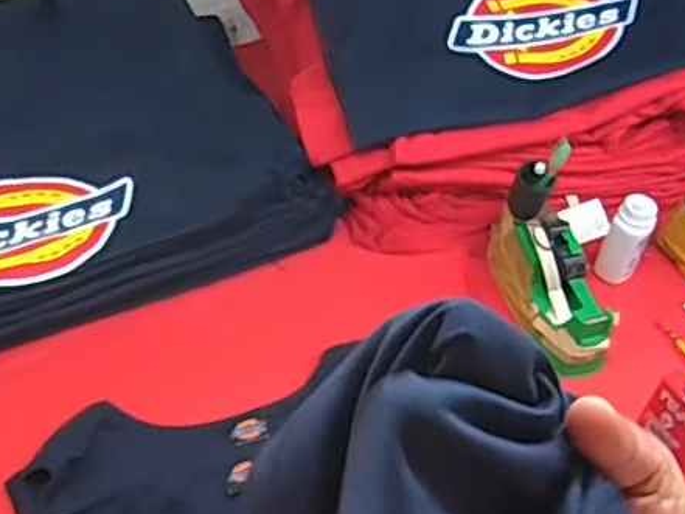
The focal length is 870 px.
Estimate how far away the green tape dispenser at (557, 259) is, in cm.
86.0
